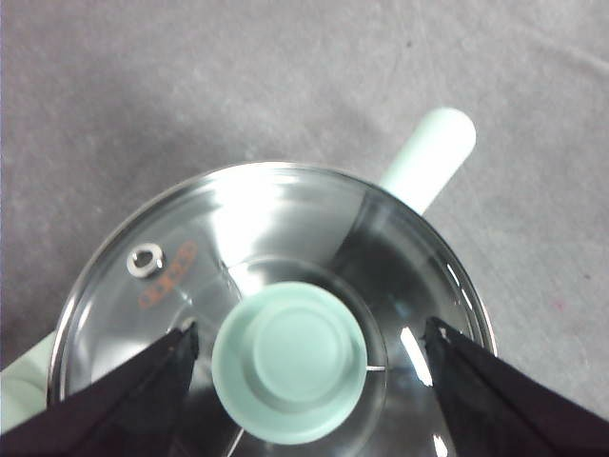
Input: To drag a selection box from the center of the lid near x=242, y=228 to the center of the mint-green knob in top-origin pixel coordinates, would the y displacement be negative or positive? Answer in JSON.
Output: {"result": "positive"}
Input: Counting pixel rows from the top of the image, which of the lid or the mint-green knob has the higher row index? Answer in JSON.
Output: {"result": "the mint-green knob"}
